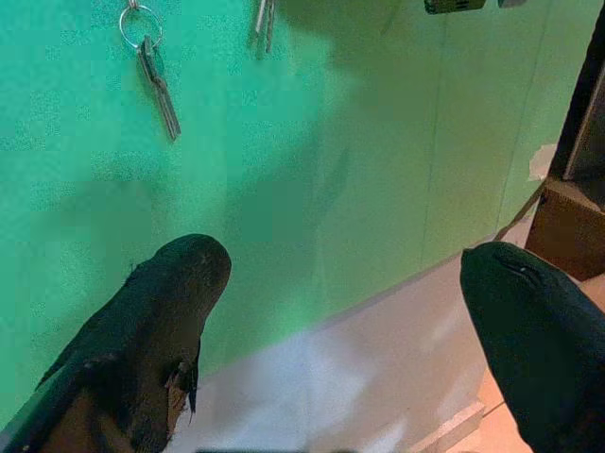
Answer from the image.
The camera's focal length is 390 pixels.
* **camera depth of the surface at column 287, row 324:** 36.3 centimetres.
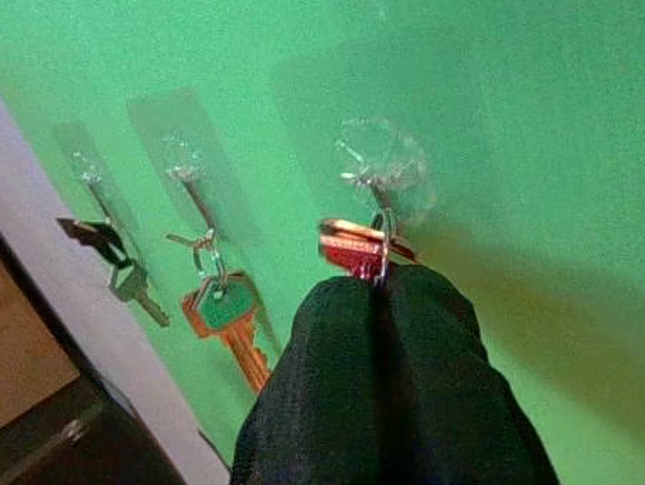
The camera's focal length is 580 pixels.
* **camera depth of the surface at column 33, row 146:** 33.2 centimetres.
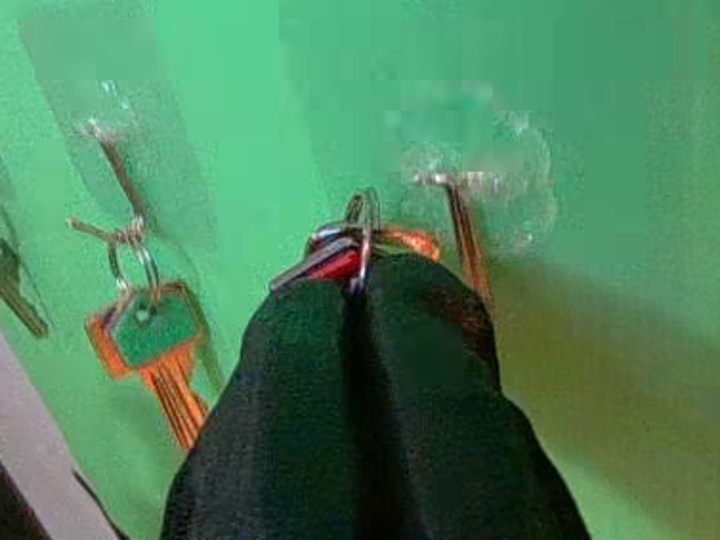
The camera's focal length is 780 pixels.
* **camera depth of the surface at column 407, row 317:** 8.8 centimetres.
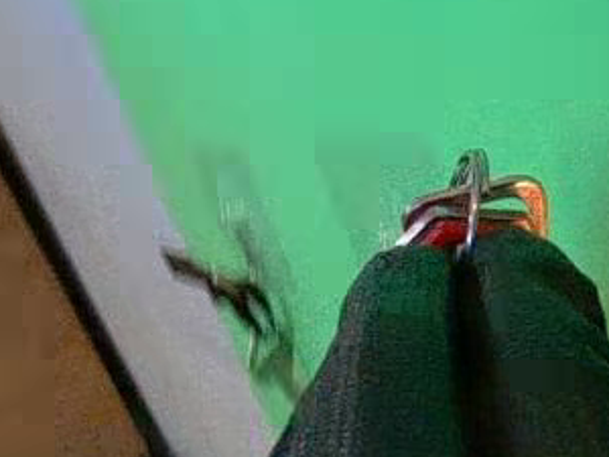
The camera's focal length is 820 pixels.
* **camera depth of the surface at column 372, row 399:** 6.6 centimetres.
